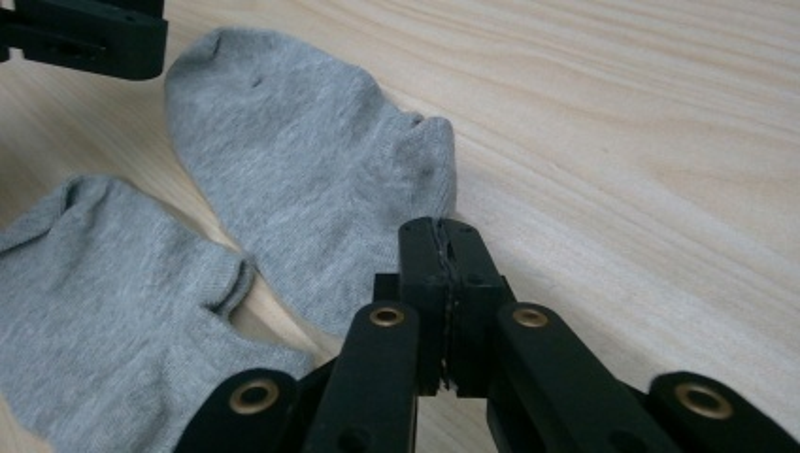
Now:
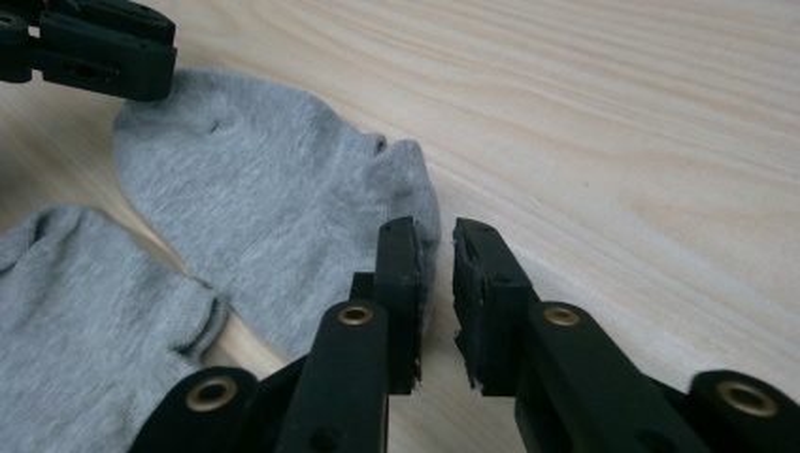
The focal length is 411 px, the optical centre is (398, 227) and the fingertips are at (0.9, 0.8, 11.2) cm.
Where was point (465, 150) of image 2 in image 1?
[484, 118]
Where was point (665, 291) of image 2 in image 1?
[683, 253]
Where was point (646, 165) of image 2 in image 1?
[666, 131]
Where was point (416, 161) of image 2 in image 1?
[443, 139]
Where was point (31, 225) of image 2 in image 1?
[62, 193]
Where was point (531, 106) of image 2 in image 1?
[550, 75]
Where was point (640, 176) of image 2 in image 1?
[660, 142]
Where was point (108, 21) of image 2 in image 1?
out of view
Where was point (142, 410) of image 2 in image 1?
[175, 364]
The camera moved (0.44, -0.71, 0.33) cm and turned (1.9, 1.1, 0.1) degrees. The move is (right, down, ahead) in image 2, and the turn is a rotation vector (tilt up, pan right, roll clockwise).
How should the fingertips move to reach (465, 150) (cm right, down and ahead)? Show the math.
In image 1: (484, 118)
Lens distortion: small
Without the rotation = (484, 118) rotated by (-1.9, -1.1, -0.1) degrees = (475, 133)
Parallax in y = 133 - 150 = -17 px
Pixels from centre = 133 - 227 = -94 px
Depth = (focal length × move down - pixels from centre × move ahead) / parallax = (411 × (-0.71) - (-94) × 0.33) / (-17) = (-291.81 - (-31.02)) / (-17) = -260.79 / (-17) = 15.3 cm
Right of the camera = (x - centre x) × depth / focal length = (465 - 398) × 15.3 / 411 = 2.5 cm
Down from the camera = (y - centre y) × depth / focal length = (150 - 227) × 15.3 / 411 = -2.9 cm
From the fingertips = (right, down, depth) - fingertips = (2.5, -2.9, 15.3) - (0.9, 0.8, 11.2) = (1.6, -3.7, 4.1) cm
If I closed now, would that point be between the fingertips? no
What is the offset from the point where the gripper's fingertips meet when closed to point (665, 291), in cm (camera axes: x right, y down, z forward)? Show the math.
In image 1: (683, 253)
Lens distortion: small
Without the rotation = (683, 253) rotated by (-1.9, -1.1, -0.1) degrees = (672, 266)
Parallax in y = 266 - 291 = -25 px
Pixels from centre = 266 - 227 = 39 px
Depth = (focal length × move down - pixels from centre × move ahead) / parallax = (411 × (-0.71) - 39 × 0.33) / (-25) = (-291.81 - 12.87) / (-25) = -304.68 / (-25) = 12.2 cm
Right of the camera = (x - centre x) × depth / focal length = (665 - 398) × 12.2 / 411 = 7.9 cm
Down from the camera = (y - centre y) × depth / focal length = (291 - 227) × 12.2 / 411 = 1.9 cm
From the fingertips = (right, down, depth) - fingertips = (7.9, 1.9, 12.2) - (0.9, 0.8, 11.2) = (7.0, 1.1, 1.0) cm
If I closed now, would that point be between the fingertips? no
